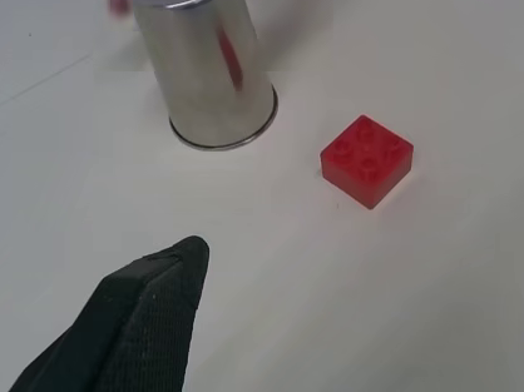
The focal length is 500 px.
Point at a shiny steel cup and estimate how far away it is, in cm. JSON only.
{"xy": [189, 10], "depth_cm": 20.8}
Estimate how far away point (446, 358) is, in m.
0.186
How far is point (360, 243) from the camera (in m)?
0.225
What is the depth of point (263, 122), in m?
0.264
